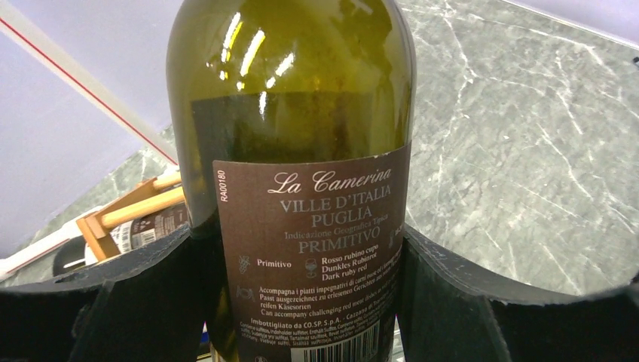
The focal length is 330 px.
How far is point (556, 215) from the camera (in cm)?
42.1
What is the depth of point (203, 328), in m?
0.118
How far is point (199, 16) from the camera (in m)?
0.078
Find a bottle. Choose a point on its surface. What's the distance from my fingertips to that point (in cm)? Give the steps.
Where the fingertips would meet: pixel (305, 221), depth ≈ 14.9 cm
Bottle: pixel (291, 69), depth ≈ 7.4 cm
Forward = object depth - fingertip depth = 7.4 - 14.9 = -7.5 cm
Right of the fingertips ≈ 0.0 cm
Down from the fingertips ≈ -4.3 cm
Total distance = sqrt(forward^2 + right^2 + down^2) = sqrt((-7.5)^2 + 0.0^2 + (-4.3)^2) = 8.6 cm
